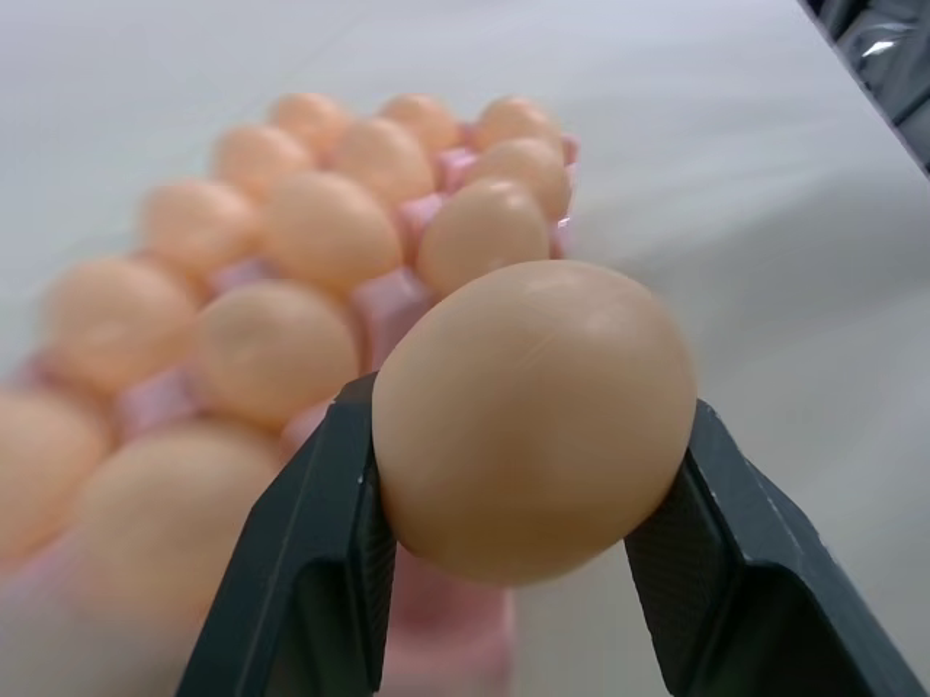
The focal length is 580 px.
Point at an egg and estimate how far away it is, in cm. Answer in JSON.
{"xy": [534, 402], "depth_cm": 6.5}
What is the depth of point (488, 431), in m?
0.065
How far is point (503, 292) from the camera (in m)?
0.071
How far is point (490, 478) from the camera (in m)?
0.065
